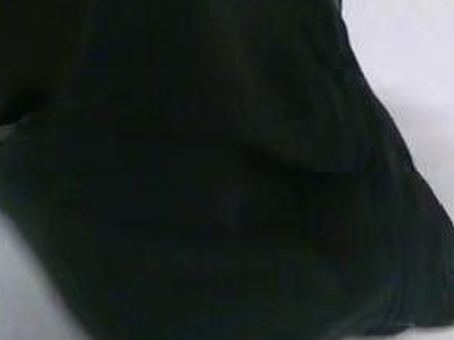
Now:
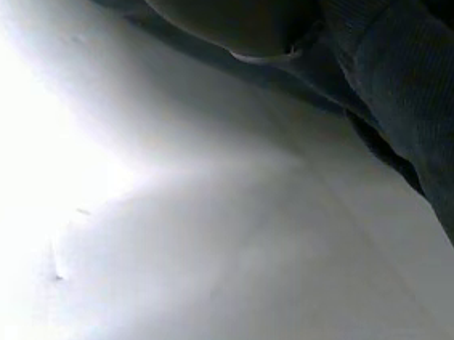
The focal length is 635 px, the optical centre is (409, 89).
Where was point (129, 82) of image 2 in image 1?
out of view
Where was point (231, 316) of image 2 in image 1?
out of view
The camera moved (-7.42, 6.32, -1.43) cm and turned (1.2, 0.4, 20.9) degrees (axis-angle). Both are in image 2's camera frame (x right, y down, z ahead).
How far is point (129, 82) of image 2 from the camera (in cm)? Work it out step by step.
Same point in image 1: out of view, so can't triangulate
Depth by eye ≈ 18.7 cm
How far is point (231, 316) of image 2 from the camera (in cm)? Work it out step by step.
Same point in image 1: out of view, so can't triangulate
Depth by eye ≈ 15.1 cm
